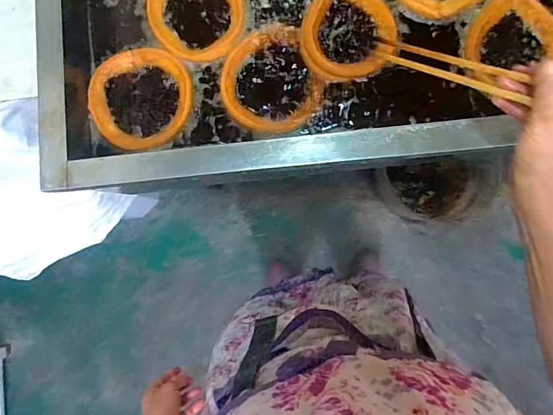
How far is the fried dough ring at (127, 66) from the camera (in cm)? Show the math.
Edge pixels: (87, 99), (192, 99)
True size ≈ 17.2 cm
Size in pixels = 192 - 87 = 105 px
Focal length ≈ 400 px
Distance = focal length · true size / size in pixels = 400 · 17.2 / 105 = 65.5 cm
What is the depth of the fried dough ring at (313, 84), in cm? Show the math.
Edge pixels: (273, 24), (272, 134)
True size ≈ 17.3 cm
Size in pixels = √((273 - 272)² + (134 - 24)²) = 110 px
Distance = focal length · true size / size in pixels = 400 · 17.3 / 110 = 62.9 cm
